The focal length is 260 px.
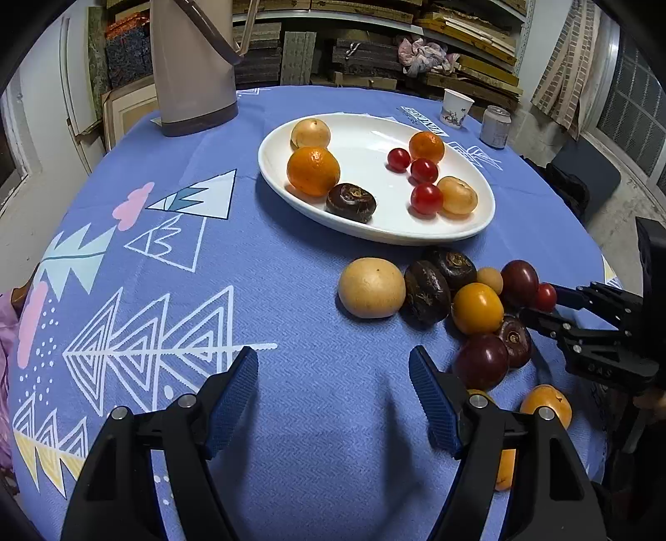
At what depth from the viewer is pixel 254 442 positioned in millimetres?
119

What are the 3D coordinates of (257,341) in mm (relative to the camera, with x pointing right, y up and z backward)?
(-49, -37, -155)

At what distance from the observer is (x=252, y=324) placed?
0.528ft

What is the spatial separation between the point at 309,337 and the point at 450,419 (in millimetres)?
106

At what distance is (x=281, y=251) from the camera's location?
0.200m

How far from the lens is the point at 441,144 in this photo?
0.874 ft

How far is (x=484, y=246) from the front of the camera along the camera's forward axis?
23.2 centimetres

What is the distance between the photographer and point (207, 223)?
0.696 ft

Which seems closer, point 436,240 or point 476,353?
point 476,353

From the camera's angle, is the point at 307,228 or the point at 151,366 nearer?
the point at 151,366

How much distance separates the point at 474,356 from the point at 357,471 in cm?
9.5

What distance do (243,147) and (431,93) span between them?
136.0 cm

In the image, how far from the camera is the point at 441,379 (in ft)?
0.290

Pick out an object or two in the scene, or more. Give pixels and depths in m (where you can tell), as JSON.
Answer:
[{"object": "large pale round fruit", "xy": [371, 287], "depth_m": 0.154}, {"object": "can", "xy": [495, 127], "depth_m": 0.393}, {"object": "beige jug", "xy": [194, 67]}, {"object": "paper cup", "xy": [456, 107], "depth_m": 0.420}]

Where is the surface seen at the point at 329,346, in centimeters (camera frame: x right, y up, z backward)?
(-0.3, -4.0, -15.8)

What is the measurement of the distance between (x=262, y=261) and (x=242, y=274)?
0.019m

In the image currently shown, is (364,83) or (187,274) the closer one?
(187,274)

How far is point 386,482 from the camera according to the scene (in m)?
0.111
